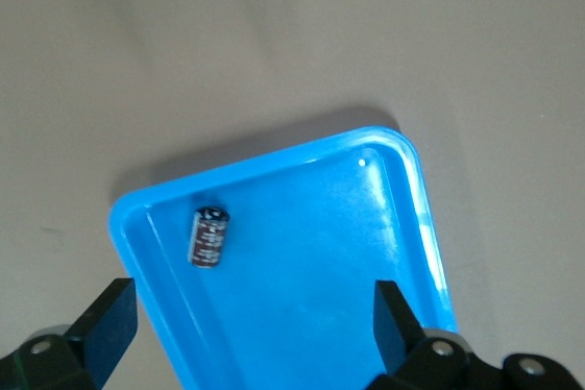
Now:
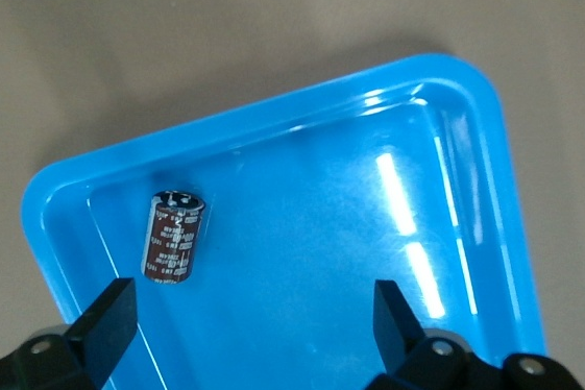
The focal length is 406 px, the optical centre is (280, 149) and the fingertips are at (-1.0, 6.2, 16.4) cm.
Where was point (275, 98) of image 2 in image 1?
[274, 154]
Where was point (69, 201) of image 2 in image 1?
[138, 217]
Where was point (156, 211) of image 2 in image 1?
[198, 222]
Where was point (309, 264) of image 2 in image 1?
[299, 253]
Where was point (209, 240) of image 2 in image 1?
[233, 239]
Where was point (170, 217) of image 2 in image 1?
[207, 226]
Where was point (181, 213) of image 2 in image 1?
[215, 223]
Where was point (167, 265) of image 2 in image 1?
[205, 256]
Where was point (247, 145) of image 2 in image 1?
[256, 178]
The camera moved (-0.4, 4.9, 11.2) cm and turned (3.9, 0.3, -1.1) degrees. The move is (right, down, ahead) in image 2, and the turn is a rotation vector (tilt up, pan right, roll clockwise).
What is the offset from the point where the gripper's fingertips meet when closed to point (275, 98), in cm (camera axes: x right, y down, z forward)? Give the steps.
Same point in image 1: (274, 154)
Lens distortion: small
Without the rotation = (274, 154) rotated by (-3.9, -0.3, 1.1) degrees = (271, 182)
Shift in y = 182 - 98 = 84 px
Pixels from centre = 182 - 149 = 33 px
Depth = (focal length * move down - pixels from centre * move ahead) / shift = (406 * 4.9 - 33 * 11.2) / 84 = (1989.4 - 369.6) / 84 = 1619.8 / 84 = 19.3 cm
Right of the camera = (x - centre x) * depth / focal length = (275 - 280) * 19.3 / 406 = -0.2 cm
Down from the camera = (y - centre y) * depth / focal length = (98 - 149) * 19.3 / 406 = -2.4 cm
Offset = (right, down, depth) - fingertips = (-0.2, -2.4, 19.3) - (-1.0, 6.2, 16.4) = (0.8, -8.6, 2.9) cm
If I closed now, would that point be between the fingertips? no
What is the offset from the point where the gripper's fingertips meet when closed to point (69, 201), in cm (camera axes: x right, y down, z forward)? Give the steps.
Same point in image 1: (138, 217)
Lens distortion: small
Without the rotation = (138, 217) rotated by (-3.9, -0.3, 1.1) degrees = (132, 243)
Shift in x = 132 - 69 = 63 px
Pixels from centre = 132 - 280 = -148 px
Depth = (focal length * move right - pixels from centre * move ahead) / shift = (406 * (-0.4) - (-148) * 11.2) / 63 = (-162.4 - (-1657.6)) / 63 = 1495.2 / 63 = 23.7 cm
Right of the camera = (x - centre x) * depth / focal length = (69 - 280) * 23.7 / 406 = -12.3 cm
Down from the camera = (y - centre y) * depth / focal length = (201 - 149) * 23.7 / 406 = 3.0 cm
Offset = (right, down, depth) - fingertips = (-12.3, 3.0, 23.7) - (-1.0, 6.2, 16.4) = (-11.3, -3.2, 7.3) cm
If I closed now, would that point be between the fingertips? no
